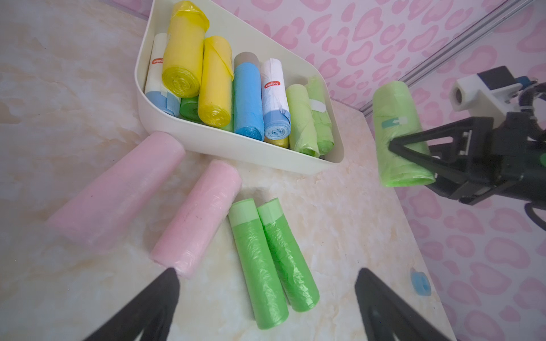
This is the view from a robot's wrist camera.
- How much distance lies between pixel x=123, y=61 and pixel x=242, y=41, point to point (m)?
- About 0.22 m
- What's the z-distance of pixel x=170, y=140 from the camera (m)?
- About 0.23 m
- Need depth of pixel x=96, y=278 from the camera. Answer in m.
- About 0.18 m
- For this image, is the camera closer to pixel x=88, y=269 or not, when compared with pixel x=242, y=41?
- Yes
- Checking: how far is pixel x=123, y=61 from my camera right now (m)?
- About 0.28 m
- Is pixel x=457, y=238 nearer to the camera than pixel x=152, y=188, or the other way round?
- Pixel x=152, y=188
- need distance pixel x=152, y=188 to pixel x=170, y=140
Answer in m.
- About 0.06 m
